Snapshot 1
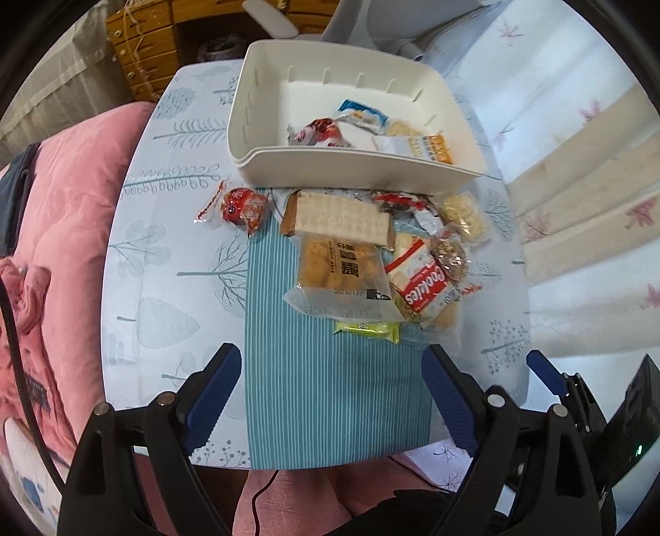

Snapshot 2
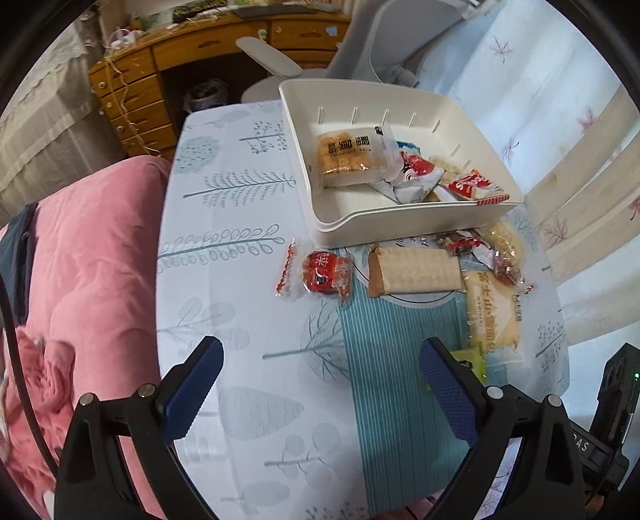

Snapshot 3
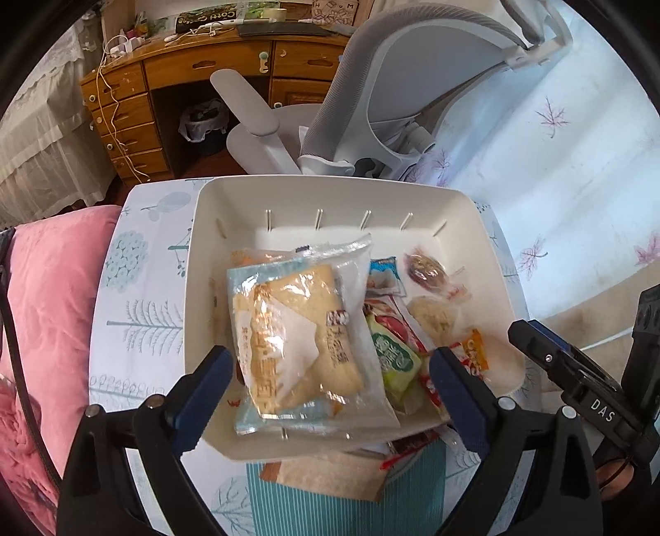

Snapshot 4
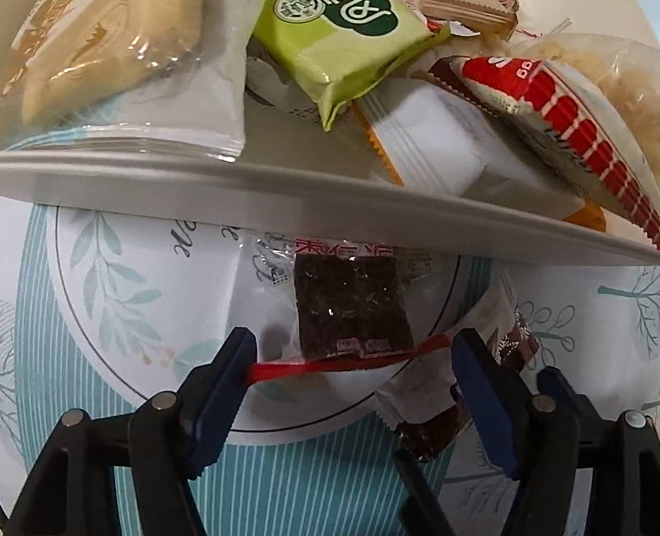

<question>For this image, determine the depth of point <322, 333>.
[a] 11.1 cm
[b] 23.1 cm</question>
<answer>a</answer>
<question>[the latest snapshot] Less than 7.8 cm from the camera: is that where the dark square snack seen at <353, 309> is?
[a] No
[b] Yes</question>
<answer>a</answer>
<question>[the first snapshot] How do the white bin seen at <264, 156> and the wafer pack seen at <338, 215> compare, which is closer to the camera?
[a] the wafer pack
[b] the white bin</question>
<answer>b</answer>
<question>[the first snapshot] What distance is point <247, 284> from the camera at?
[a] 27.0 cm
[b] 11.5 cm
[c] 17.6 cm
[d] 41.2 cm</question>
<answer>a</answer>
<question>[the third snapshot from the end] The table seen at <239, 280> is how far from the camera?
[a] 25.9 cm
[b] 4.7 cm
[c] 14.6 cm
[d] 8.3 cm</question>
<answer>a</answer>
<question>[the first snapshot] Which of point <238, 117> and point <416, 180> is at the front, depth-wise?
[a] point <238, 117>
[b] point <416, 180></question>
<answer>a</answer>
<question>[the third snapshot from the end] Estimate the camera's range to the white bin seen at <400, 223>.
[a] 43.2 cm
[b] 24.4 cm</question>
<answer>b</answer>
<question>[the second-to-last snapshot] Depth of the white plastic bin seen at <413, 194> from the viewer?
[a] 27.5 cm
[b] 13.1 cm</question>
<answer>a</answer>
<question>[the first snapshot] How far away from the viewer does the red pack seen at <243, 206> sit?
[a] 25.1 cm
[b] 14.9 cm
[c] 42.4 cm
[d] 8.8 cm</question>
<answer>a</answer>
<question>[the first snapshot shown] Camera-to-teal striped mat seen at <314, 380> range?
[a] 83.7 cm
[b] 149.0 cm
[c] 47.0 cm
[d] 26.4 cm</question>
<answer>d</answer>
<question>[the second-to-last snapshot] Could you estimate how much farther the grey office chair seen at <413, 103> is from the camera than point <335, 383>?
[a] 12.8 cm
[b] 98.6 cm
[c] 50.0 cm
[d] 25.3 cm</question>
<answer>d</answer>
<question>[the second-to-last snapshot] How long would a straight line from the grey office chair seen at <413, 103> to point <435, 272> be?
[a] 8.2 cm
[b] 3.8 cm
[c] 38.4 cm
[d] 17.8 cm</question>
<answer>c</answer>
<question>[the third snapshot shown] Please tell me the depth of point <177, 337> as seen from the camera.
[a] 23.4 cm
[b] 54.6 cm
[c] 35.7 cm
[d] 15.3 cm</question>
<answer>a</answer>
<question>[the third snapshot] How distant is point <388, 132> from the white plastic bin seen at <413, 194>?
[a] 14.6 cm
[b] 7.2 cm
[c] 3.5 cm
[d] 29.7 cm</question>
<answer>d</answer>
